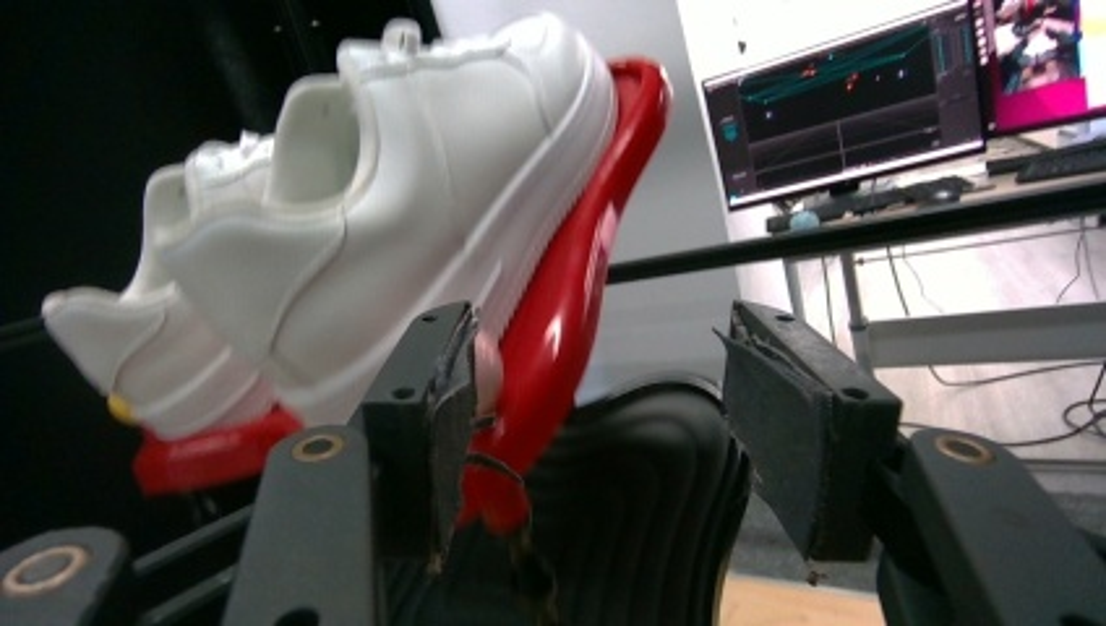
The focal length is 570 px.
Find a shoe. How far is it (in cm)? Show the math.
Position in the image: (178, 384)
Opposite edges: (155, 174), (158, 437)
Size in the image = sqrt((158 - 155)**2 + (437 - 174)**2) = 263 px
Actual size ~ 14.5 cm
Distance = focal length * actual size / size in the image = 570 * 14.5 / 263 = 31.4 cm
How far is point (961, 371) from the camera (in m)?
1.919
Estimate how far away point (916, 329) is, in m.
1.518
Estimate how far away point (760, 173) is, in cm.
154.4
